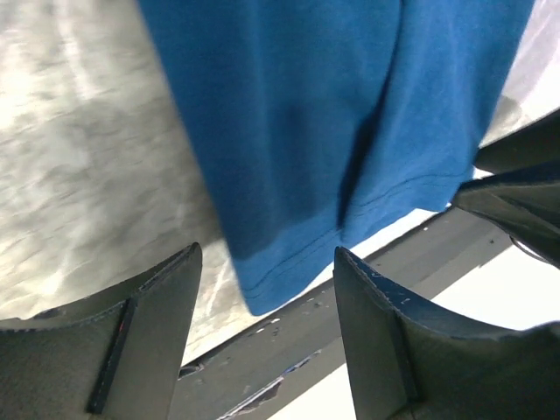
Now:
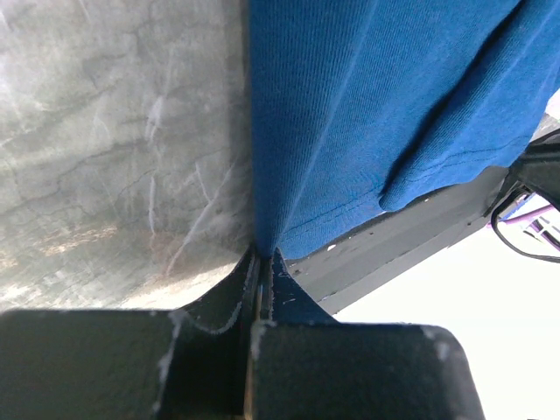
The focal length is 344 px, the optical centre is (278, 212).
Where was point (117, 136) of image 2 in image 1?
[160, 229]
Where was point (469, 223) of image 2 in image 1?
[491, 241]
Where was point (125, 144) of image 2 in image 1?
[165, 233]
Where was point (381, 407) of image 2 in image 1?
on the gripper
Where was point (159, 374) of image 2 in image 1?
on the gripper
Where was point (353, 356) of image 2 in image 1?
on the gripper
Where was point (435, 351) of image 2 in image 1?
on the gripper
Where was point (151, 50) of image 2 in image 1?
[171, 182]
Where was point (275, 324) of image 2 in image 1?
on the gripper
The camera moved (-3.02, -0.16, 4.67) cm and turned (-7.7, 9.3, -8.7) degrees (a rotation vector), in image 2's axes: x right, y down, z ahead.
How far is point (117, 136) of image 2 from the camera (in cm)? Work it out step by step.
Same point in image 1: (160, 229)
Lens distortion: small
Without the rotation = (160, 229) rotated by (7.7, -9.3, 8.7) degrees = (95, 158)
Shift in x = 95 − 117 = -22 px
Pixels from centre = 95 − 278 = -183 px
Depth = (focal length × move right − pixels from centre × move ahead) ÷ shift = (344 × (-3.02) − (-183) × 4.67) ÷ (-22) = (-1038.88 − (-854.61)) ÷ (-22) = -184.27 ÷ (-22) = 8.4 cm
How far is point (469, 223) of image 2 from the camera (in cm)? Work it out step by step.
Same point in image 1: (491, 241)
Lens distortion: small
Without the rotation = (491, 241) rotated by (7.7, -9.3, 8.7) degrees = (416, 219)
Shift in x = 416 − 469 = -53 px
Pixels from centre = 416 − 278 = 138 px
Depth = (focal length × move right − pixels from centre × move ahead) ÷ shift = (344 × (-3.02) − 138 × 4.67) ÷ (-53) = (-1038.88 − 644.46) ÷ (-53) = -1683.34 ÷ (-53) = 31.8 cm
